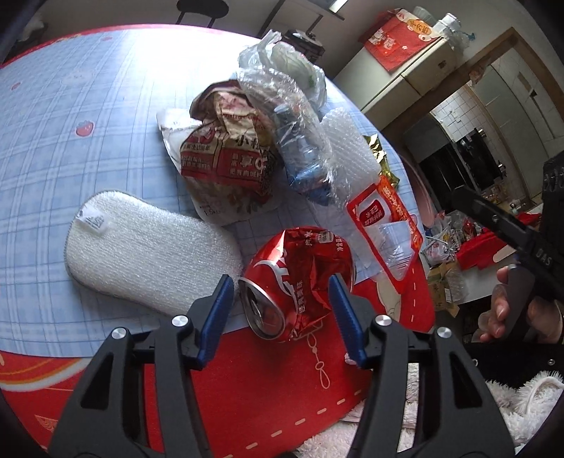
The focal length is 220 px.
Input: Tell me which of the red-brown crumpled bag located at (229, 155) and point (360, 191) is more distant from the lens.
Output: point (360, 191)
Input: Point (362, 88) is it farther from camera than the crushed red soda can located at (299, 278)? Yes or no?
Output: yes
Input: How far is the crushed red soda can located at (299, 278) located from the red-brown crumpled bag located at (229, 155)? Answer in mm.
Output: 109 millimetres
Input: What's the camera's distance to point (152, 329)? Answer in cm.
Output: 13.4 centimetres
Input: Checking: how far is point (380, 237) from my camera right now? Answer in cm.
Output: 31.2 centimetres
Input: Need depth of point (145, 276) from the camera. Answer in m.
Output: 0.132 metres
